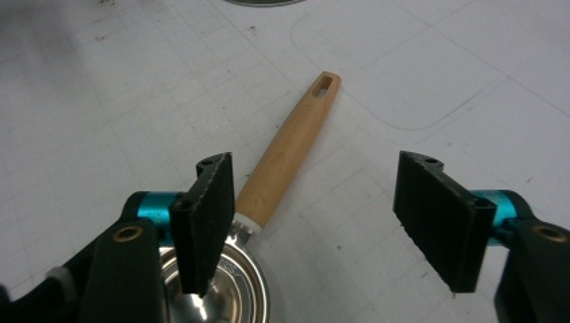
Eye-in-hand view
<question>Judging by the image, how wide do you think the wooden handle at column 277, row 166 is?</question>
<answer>2.0 centimetres</answer>
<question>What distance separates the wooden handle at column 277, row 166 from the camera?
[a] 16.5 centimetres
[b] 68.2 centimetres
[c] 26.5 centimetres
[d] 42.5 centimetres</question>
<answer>a</answer>
